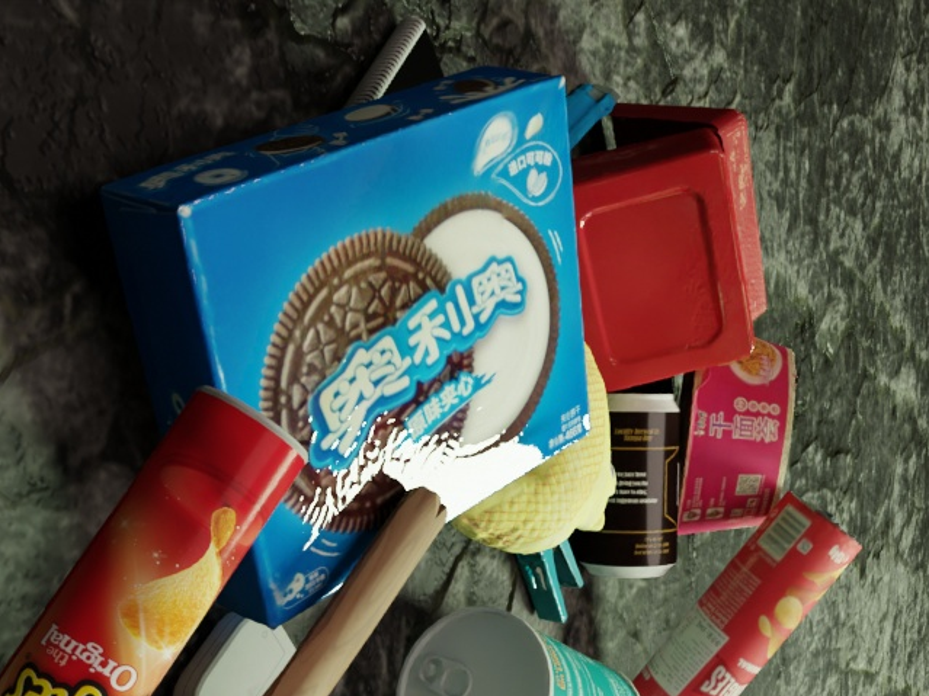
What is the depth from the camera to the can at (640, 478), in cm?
95.5
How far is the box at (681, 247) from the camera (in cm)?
90.5
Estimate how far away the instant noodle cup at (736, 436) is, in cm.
102.6
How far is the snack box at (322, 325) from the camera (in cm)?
63.0
